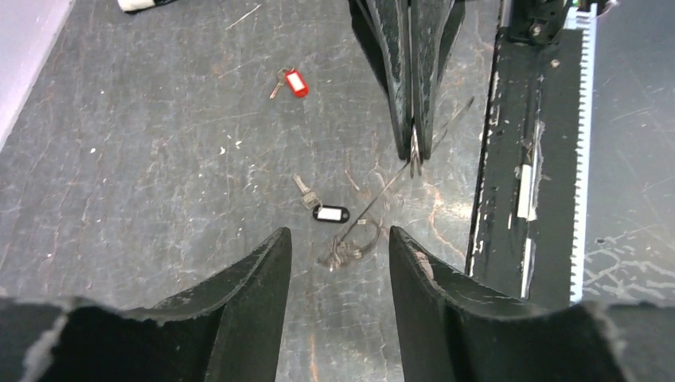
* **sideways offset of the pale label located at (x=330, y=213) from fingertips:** left: 1.3 cm
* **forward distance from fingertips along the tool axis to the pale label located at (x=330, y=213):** 18.1 cm
